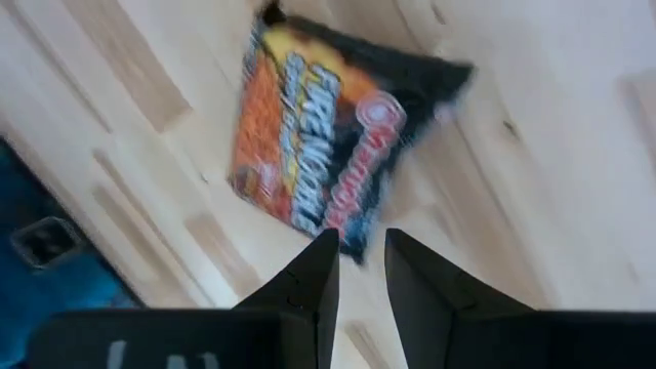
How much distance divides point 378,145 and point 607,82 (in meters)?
0.121

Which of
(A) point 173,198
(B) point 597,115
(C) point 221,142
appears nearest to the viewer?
(B) point 597,115

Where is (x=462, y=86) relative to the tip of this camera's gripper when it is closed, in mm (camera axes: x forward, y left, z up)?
(49, -52, 66)

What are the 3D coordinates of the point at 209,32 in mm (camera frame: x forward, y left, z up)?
(223, 83, 105)

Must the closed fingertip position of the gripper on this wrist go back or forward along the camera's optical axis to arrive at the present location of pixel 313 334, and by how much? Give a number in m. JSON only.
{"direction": "back", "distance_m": 0.053}

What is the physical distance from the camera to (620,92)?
168 mm

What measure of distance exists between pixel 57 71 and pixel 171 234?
16.9 cm

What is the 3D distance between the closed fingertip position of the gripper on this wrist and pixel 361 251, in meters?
0.113

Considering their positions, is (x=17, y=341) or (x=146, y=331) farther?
(x=17, y=341)

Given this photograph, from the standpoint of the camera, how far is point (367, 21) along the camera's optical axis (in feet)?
0.626

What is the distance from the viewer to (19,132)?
1.065ft

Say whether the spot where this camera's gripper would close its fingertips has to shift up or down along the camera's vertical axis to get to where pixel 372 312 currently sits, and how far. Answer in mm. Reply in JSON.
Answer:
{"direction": "down", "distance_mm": 89}

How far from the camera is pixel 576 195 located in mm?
194

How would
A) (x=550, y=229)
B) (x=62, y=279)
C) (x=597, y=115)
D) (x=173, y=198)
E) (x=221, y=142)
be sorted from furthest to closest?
(x=62, y=279) → (x=173, y=198) → (x=221, y=142) → (x=550, y=229) → (x=597, y=115)

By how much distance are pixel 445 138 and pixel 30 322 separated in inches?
16.62

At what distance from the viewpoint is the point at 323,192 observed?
19.8 centimetres

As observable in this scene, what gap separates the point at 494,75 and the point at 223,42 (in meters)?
0.172

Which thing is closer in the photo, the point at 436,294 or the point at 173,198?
the point at 436,294

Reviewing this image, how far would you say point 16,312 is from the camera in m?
0.319

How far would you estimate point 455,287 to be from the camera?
66 mm

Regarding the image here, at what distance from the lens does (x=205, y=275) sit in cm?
33.1

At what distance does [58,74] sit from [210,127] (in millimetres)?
150

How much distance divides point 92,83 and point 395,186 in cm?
26.1

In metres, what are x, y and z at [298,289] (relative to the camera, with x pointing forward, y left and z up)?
(0.065, 0.006, -0.020)

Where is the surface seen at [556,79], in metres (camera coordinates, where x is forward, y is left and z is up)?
(0.174, -0.120, 0.057)

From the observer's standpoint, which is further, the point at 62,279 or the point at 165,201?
the point at 62,279

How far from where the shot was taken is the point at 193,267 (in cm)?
33.2
